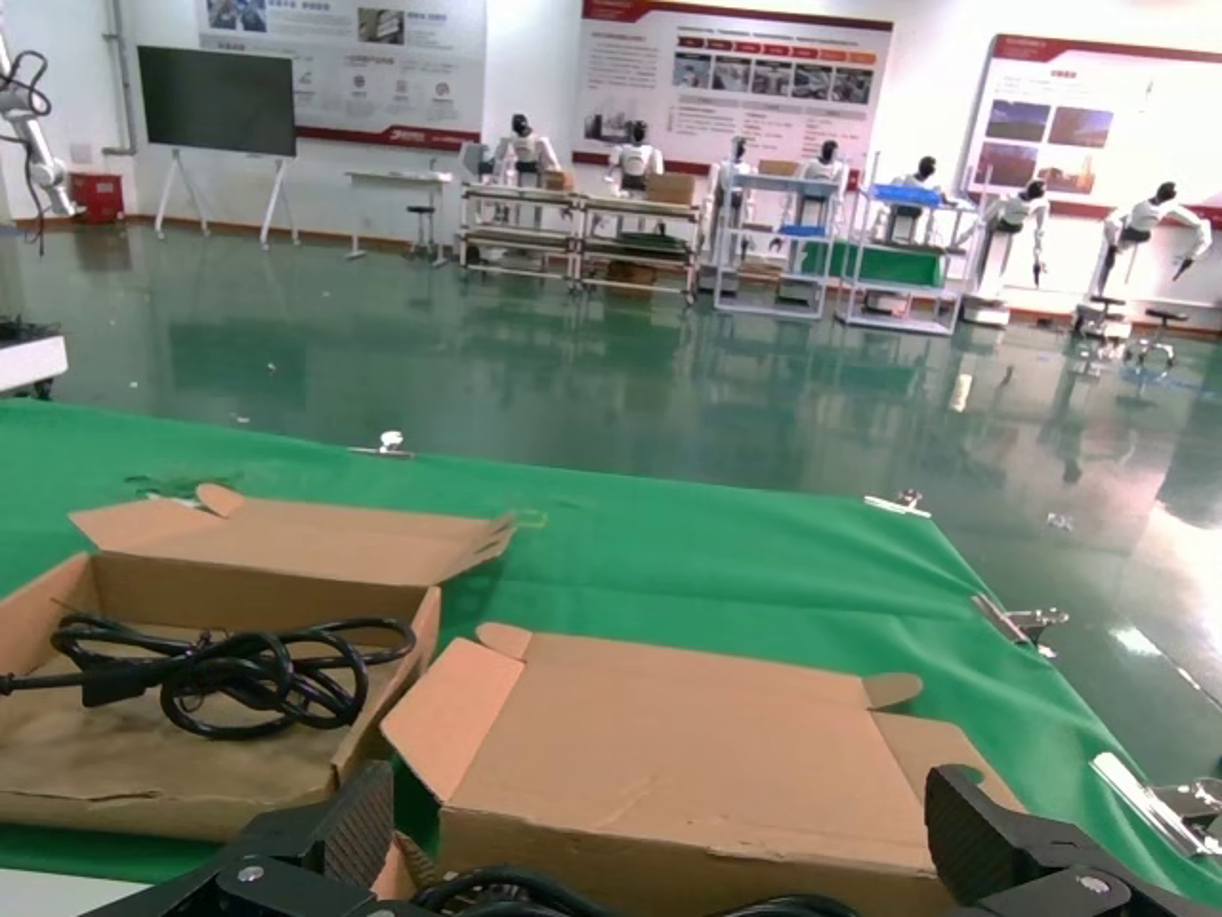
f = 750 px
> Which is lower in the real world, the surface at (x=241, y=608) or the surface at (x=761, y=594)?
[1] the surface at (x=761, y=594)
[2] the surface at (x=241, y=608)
1
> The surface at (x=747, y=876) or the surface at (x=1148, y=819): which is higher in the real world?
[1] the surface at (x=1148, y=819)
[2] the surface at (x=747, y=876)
2
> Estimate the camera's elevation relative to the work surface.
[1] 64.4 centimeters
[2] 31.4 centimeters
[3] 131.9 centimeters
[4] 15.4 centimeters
2
